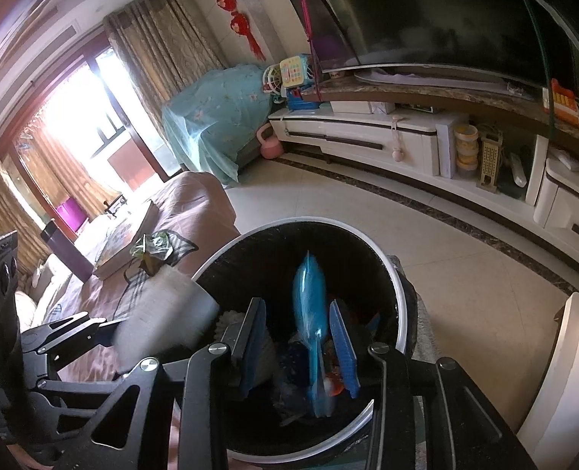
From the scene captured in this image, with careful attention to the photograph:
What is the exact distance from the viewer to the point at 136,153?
297.4cm

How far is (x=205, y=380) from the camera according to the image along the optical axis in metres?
0.058

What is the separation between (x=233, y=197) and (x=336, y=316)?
145.7 cm

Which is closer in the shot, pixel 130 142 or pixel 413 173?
pixel 413 173

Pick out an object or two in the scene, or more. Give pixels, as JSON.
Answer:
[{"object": "blurred blue wrapper", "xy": [308, 299]}]

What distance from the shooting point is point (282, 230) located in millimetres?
226

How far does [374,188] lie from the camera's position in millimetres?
1021

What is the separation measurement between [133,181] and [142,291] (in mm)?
3776

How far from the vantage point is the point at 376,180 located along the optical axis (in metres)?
1.051

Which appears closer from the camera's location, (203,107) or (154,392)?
(154,392)

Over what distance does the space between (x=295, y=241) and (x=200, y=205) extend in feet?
0.936

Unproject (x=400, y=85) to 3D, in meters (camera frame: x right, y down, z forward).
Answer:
(0.406, -0.560, 0.668)

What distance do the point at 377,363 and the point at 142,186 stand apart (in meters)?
3.992

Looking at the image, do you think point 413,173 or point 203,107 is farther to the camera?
point 203,107

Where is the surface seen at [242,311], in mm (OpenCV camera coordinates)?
(-52, 83, 245)

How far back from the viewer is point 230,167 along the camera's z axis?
1516 millimetres

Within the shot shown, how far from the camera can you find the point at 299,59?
41.78 inches

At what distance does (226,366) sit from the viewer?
71mm
